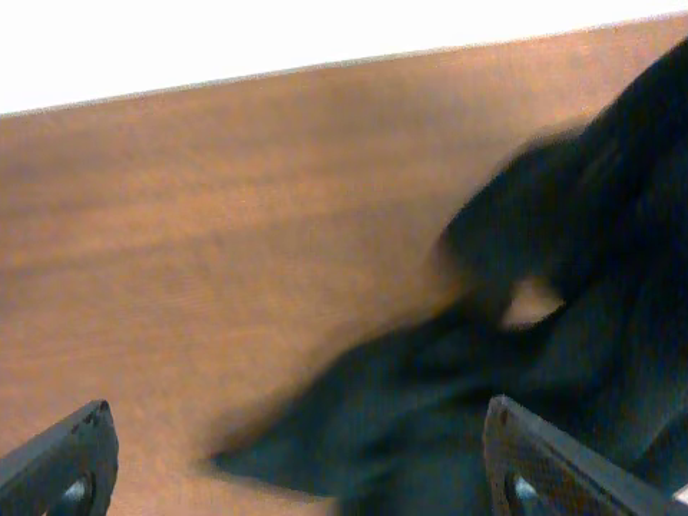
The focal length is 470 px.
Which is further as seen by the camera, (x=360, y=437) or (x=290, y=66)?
(x=290, y=66)

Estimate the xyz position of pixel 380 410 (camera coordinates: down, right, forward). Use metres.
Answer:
(0.104, 0.024, 0.320)

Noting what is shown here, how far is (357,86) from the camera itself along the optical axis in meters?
0.415

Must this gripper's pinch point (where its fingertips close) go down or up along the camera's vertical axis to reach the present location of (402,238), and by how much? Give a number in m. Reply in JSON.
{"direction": "up", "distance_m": 0.049}

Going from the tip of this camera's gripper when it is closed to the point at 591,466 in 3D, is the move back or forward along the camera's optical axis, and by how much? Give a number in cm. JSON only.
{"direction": "back", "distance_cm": 2.6}

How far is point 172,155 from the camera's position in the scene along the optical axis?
14.92 inches

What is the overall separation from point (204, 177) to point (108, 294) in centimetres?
11.9

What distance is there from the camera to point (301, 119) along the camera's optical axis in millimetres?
399

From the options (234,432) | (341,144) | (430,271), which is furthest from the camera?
(341,144)

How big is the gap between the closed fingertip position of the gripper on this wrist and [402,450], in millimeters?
242

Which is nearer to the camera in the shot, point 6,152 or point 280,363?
point 280,363

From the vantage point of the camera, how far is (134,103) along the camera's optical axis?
1.293 feet

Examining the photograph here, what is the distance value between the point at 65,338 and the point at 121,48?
0.231m

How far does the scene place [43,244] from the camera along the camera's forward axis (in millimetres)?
344

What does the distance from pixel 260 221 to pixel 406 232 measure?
115 mm

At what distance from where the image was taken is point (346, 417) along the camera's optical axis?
1.037 feet

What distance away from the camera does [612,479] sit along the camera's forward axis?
0.213ft

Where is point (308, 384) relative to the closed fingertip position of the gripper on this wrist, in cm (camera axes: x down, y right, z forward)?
(5.5, -1.6, 22.9)

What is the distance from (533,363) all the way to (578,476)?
28.7 centimetres

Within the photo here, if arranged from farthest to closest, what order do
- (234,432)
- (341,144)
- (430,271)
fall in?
1. (341,144)
2. (430,271)
3. (234,432)

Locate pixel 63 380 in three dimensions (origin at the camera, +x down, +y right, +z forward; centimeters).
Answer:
(8.7, -19.8, 31.1)

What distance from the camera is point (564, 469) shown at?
70mm

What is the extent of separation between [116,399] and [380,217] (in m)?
0.236

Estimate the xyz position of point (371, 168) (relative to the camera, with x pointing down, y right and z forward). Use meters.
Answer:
(-0.074, 0.022, 0.387)

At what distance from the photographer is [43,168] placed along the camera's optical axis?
366mm

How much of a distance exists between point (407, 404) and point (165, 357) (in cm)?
17.3

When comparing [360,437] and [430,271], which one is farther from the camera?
[430,271]
